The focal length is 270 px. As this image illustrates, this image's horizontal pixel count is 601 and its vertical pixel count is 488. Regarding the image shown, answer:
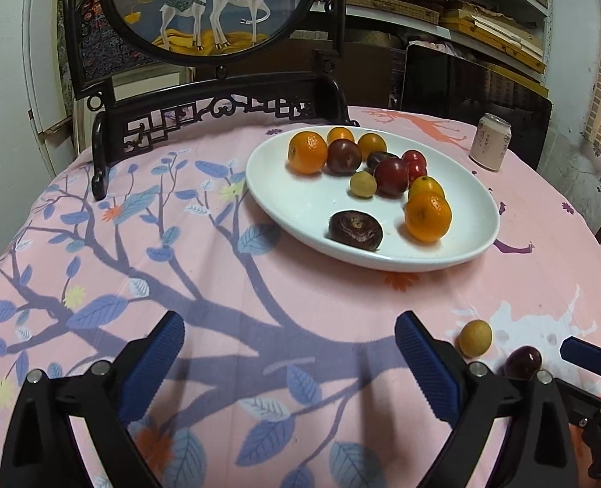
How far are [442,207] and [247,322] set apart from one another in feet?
0.56

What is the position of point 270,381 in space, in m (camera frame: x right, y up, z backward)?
(-0.016, -0.076, -0.135)

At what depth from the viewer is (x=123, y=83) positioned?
827mm

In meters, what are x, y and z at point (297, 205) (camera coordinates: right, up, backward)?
(-0.003, 0.035, -0.243)

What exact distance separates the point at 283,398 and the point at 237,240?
12.5cm

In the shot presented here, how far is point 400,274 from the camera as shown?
0.20 metres

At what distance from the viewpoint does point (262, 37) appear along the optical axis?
29.5 cm

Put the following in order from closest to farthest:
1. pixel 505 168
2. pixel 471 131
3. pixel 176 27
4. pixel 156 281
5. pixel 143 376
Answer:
pixel 143 376
pixel 156 281
pixel 176 27
pixel 505 168
pixel 471 131

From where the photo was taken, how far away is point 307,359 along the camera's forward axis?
0.480 feet

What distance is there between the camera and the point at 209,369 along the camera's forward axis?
0.14m

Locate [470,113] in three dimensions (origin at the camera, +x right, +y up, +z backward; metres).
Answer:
(0.798, 0.598, -0.959)

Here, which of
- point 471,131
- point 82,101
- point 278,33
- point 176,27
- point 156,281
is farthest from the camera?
point 82,101

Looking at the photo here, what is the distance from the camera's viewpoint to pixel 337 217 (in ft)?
0.63

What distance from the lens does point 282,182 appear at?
0.869 feet

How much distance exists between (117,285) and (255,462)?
0.16m

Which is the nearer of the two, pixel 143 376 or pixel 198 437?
pixel 143 376

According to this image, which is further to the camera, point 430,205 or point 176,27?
point 176,27

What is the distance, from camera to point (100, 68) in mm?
837

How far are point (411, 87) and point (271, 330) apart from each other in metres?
1.11

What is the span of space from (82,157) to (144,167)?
17.4cm

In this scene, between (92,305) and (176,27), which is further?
(176,27)

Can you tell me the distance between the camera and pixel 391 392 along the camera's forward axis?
13.1 centimetres

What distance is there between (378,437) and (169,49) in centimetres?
42.5
